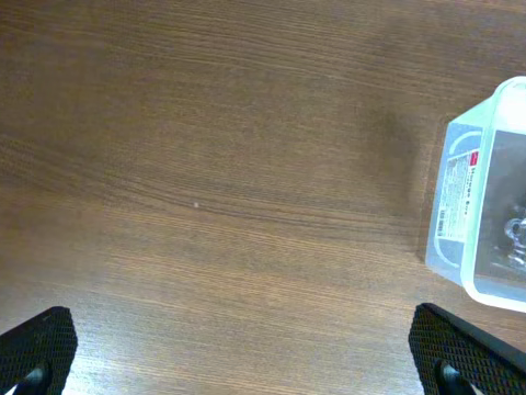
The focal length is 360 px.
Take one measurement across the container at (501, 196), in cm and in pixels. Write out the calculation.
Physical size ≈ 17.9 cm
Edge pixels: (510, 79), (510, 308)
Apparent size = 308 − 79 = 229 px
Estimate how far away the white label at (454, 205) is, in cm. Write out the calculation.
Physical size ≈ 7.7 cm
Edge pixels: (449, 240), (463, 154)
Apparent size = √((463 − 449)² + (240 − 154)²) = 87 px
Distance from the camera = focal length × physical size / apparent size = 360 × 7.7 / 87 = 31.9 cm
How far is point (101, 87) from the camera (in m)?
0.406
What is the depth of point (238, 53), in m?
0.399
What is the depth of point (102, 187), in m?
0.401
